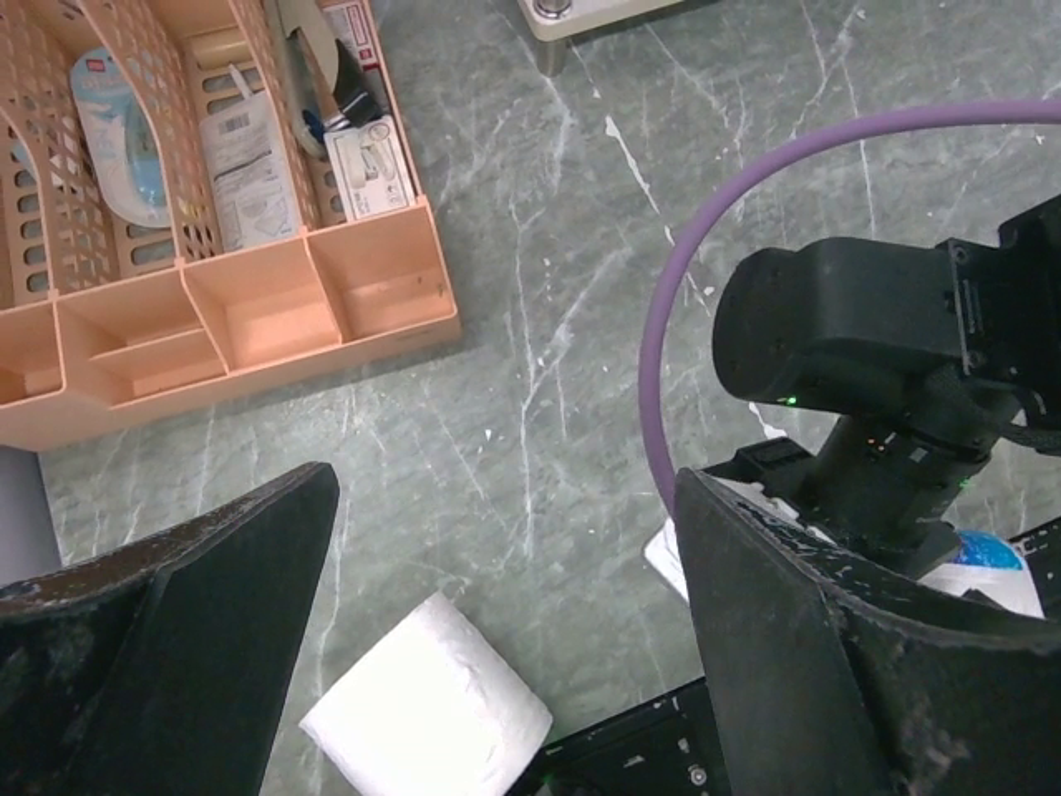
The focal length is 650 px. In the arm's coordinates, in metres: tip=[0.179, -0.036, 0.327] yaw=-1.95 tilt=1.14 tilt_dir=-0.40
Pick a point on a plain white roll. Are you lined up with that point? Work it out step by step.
Plain white roll: pixel (428, 717)
Going straight down, the gripper lands at: (518, 548)
Offset right in the picture ≈ -0.048 m
Offset up in the picture ≈ -0.091 m
Picture right, in the arm's axes = (cos(yaw), sin(yaw)) = (cos(-1.95), sin(-1.95)) = (-0.370, -0.929)
Picture up, in the arm's axes = (-sin(yaw), cos(yaw)) = (0.929, -0.370)
Move = offset right × picture right + offset up × picture up = -0.048 × (-0.370, -0.929) + (-0.091) × (0.929, -0.370) = (-0.067, 0.078) m
New position = tip + move = (0.179, -0.036) + (-0.067, 0.078) = (0.112, 0.042) m
Distance to move = √((-0.067)² + 0.078²) = 0.103 m
Lined up (within 0.02 m)? 0.103 ≥ 0.02, so no
